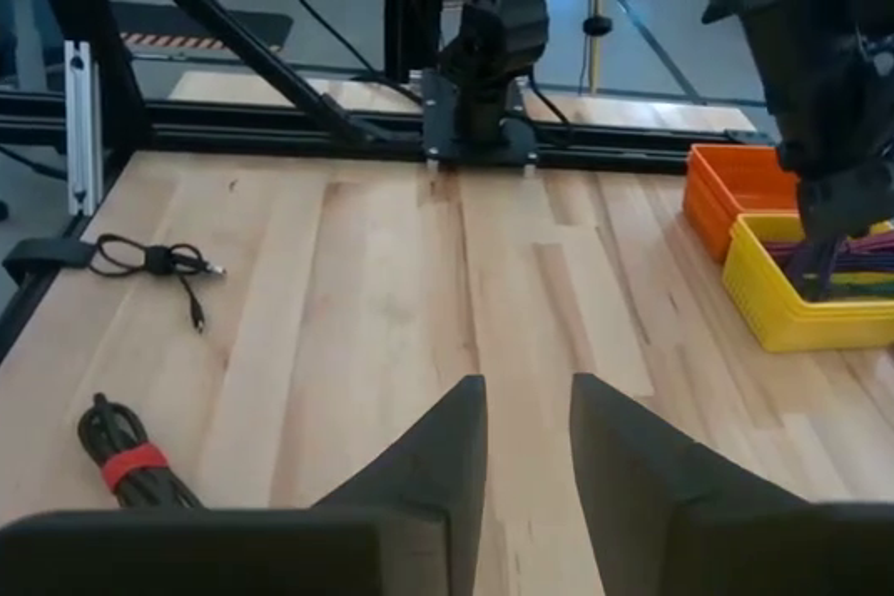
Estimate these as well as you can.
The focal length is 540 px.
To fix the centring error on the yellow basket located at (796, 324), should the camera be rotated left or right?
right
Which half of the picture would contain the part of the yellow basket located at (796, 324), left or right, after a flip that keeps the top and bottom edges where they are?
left
